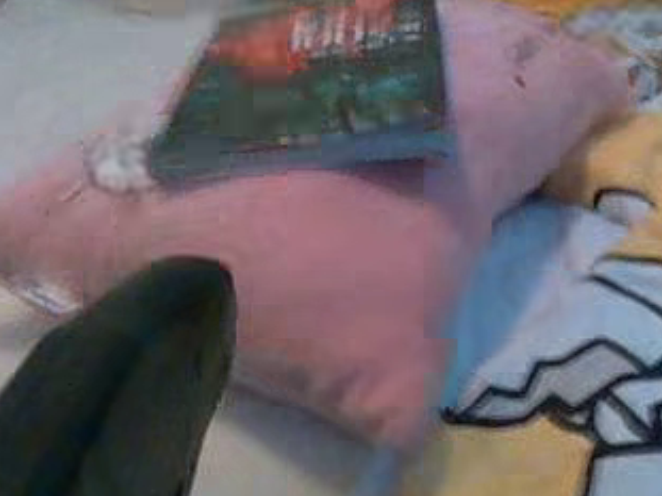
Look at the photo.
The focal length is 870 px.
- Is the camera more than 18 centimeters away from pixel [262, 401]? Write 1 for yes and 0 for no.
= 1
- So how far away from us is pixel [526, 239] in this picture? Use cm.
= 53.0
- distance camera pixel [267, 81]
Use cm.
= 46.9
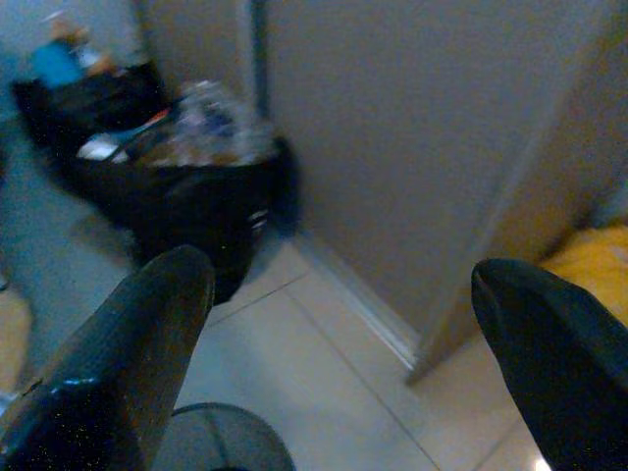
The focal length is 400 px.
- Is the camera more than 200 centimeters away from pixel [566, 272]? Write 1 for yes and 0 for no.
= 0
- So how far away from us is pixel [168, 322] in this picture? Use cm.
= 7.3
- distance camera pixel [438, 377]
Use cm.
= 83.5
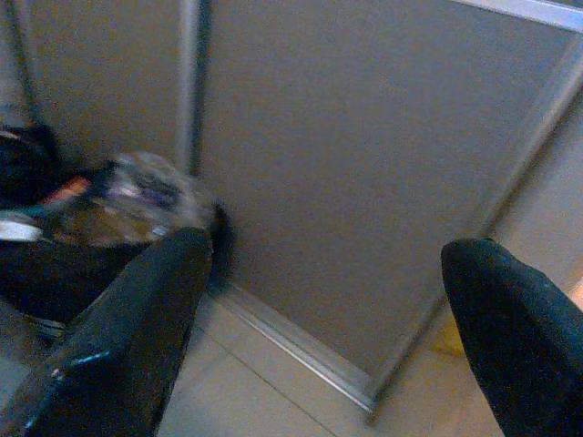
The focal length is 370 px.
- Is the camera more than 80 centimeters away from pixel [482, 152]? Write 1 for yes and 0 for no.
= 0
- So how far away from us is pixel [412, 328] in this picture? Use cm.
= 73.8
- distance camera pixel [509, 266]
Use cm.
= 7.8
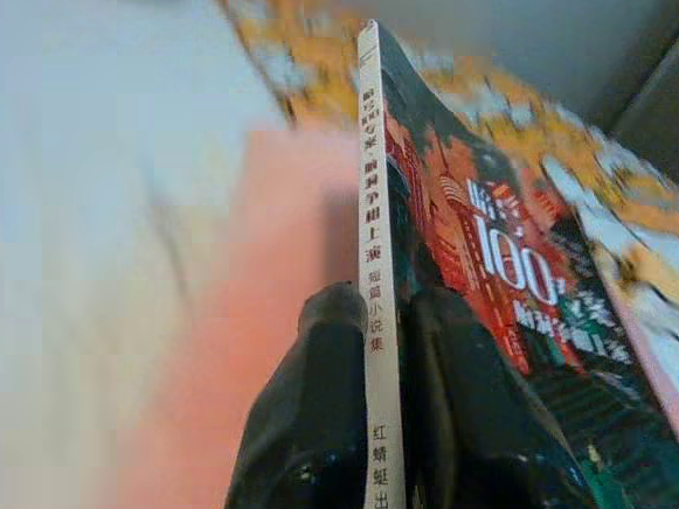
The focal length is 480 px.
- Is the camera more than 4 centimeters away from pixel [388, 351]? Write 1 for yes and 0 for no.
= 1
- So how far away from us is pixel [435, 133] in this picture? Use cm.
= 18.6
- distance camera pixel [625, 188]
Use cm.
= 81.2
